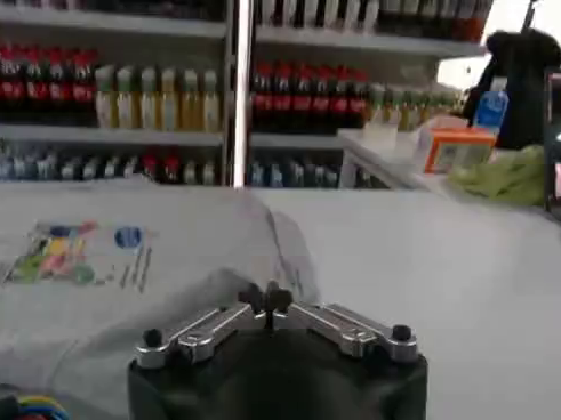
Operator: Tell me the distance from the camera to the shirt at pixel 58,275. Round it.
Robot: Depth: 37 centimetres.
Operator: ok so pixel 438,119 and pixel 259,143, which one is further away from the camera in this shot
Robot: Looks like pixel 259,143.
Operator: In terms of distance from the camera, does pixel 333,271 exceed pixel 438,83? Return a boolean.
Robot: false
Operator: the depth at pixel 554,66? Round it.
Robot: 130 centimetres, roughly.
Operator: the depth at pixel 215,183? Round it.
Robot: Looks like 142 centimetres.
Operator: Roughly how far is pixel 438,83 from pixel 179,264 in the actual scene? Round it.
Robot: Best guess: 158 centimetres.
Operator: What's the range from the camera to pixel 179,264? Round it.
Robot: I'd say 41 centimetres.
